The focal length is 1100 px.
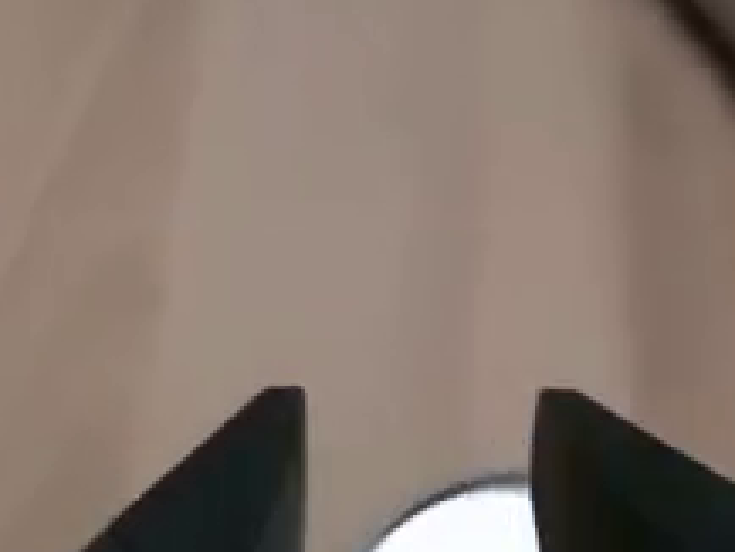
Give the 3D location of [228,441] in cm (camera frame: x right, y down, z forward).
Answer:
(-1.1, 1.3, 8.4)

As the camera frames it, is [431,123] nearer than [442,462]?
No

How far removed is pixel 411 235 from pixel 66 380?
3.91 inches

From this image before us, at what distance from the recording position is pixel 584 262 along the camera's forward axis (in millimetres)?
305

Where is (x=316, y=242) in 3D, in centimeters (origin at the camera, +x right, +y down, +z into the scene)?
(-1.4, -0.9, 29.9)

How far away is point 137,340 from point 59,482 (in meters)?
0.04

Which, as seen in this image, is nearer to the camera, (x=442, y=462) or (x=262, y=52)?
(x=442, y=462)

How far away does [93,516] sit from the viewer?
26.4 centimetres

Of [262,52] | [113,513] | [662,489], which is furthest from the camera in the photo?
[262,52]

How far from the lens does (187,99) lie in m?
0.31

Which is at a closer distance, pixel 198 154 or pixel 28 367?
pixel 28 367

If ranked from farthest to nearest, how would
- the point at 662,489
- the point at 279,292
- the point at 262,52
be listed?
the point at 262,52
the point at 279,292
the point at 662,489

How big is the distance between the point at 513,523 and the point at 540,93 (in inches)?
5.06

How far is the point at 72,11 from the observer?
319 mm

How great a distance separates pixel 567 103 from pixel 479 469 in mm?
114

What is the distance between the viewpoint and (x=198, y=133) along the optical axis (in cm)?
30.8

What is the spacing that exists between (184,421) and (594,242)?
0.12 metres

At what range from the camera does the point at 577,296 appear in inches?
11.86

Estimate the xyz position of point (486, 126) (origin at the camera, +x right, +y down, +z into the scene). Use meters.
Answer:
(0.034, -0.043, 0.320)

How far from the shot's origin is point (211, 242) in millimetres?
295

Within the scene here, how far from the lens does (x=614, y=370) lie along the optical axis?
0.29 metres

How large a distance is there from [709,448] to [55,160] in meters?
0.21

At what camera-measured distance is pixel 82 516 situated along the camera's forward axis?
0.26 metres
